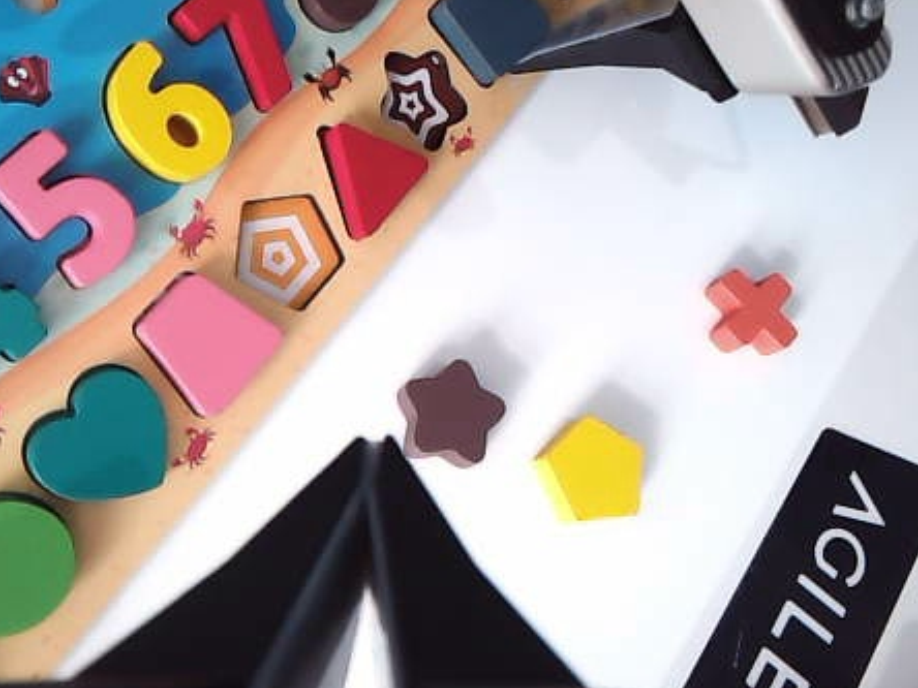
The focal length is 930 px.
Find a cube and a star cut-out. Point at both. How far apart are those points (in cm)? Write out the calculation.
Cube: at (486, 19), depth ≈ 32.3 cm
Star cut-out: at (422, 98), depth ≈ 32.1 cm
Difference in the image plane ≈ 3.5 cm
Depth difference = 32.3 - 32.1 = 0.2 cm
Distance = √(difference in the image plane² + depth difference²) = √(3.5² + 0.2²) = 3.5 cm
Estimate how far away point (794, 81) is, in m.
0.191
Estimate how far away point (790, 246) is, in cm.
36.9
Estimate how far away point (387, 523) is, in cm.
10.9
